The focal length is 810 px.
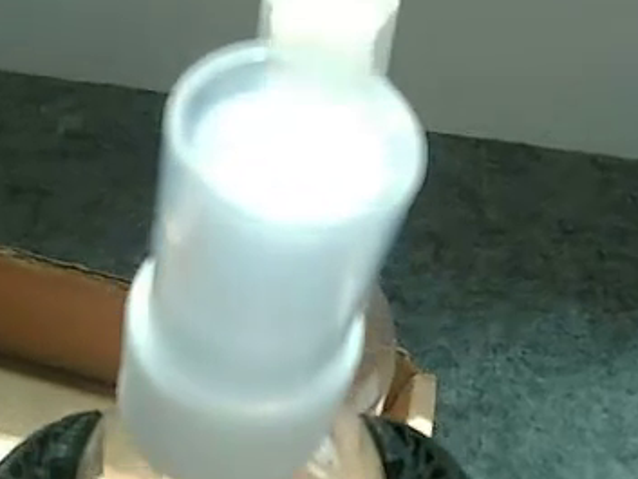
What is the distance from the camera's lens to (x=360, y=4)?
0.353 feet

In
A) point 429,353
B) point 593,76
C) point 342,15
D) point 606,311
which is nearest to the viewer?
point 342,15

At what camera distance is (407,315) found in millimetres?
266

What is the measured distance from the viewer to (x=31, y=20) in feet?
1.03

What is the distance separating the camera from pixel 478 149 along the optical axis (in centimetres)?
33.5

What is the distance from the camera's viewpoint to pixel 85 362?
8.82 inches

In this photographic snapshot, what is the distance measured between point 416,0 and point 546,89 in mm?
64

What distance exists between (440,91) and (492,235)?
0.07 meters

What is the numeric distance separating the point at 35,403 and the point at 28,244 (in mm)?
65

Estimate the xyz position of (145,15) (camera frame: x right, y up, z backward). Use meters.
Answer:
(-0.066, 0.085, -0.311)

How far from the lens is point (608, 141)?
1.111 ft

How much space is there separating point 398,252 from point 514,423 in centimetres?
7.3

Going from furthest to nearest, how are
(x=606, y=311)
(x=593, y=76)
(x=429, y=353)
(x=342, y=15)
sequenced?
(x=593, y=76), (x=606, y=311), (x=429, y=353), (x=342, y=15)

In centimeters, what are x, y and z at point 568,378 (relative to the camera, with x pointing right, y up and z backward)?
(7.6, -4.3, -25.6)

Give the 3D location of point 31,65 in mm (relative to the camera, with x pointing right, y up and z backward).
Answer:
(-117, 71, -329)

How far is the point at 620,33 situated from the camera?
30.7cm

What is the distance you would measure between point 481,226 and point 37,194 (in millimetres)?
160

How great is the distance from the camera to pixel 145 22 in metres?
0.31

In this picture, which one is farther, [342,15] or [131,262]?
[131,262]

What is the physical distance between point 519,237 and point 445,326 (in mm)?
55

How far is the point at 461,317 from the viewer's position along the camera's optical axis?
0.27 m

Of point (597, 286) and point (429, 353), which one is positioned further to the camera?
point (597, 286)
